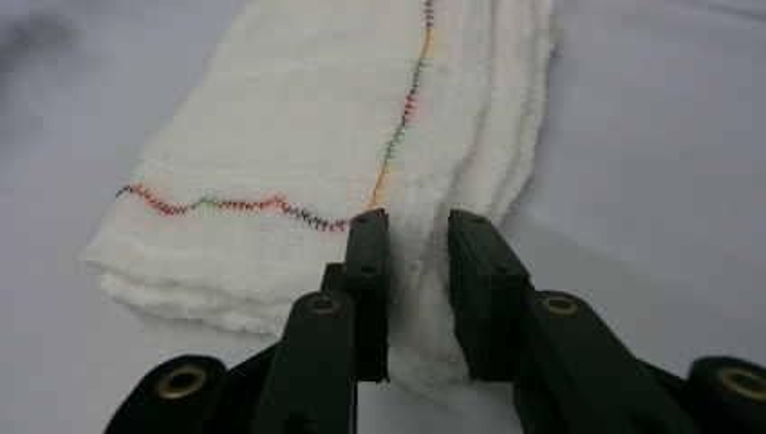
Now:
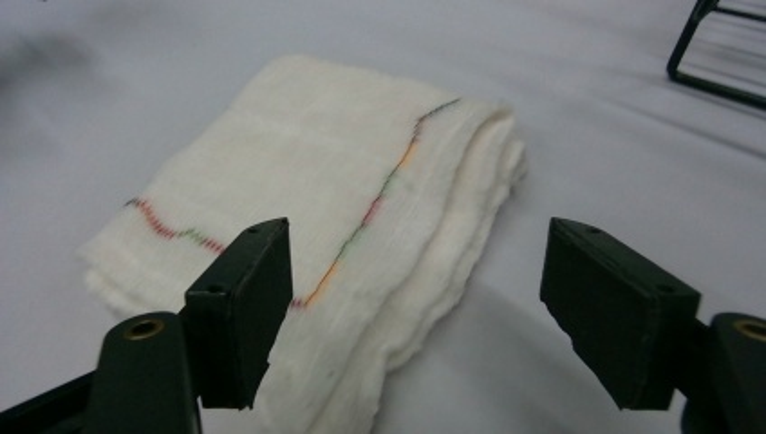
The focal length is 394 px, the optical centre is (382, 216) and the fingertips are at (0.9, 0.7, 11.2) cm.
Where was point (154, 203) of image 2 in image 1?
[151, 184]
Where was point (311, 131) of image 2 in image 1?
[311, 57]
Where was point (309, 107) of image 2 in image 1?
[300, 36]
